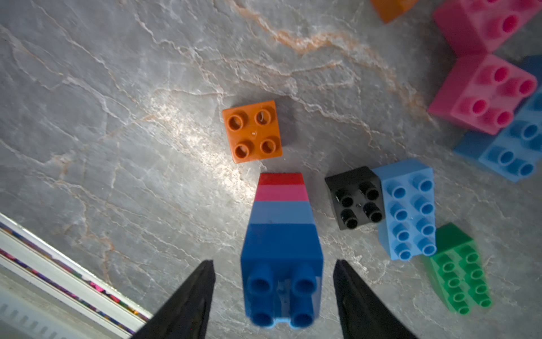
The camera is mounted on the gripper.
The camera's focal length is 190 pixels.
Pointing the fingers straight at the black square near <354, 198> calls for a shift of 5 centimeters to the right and 1 centimeter up.
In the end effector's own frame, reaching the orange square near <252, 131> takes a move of 1 centimeter to the left, 5 centimeters up and 5 centimeters forward.
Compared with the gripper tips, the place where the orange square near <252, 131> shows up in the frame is higher.
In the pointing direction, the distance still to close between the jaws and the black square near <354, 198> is 4 centimeters.
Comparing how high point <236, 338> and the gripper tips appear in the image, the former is lower.
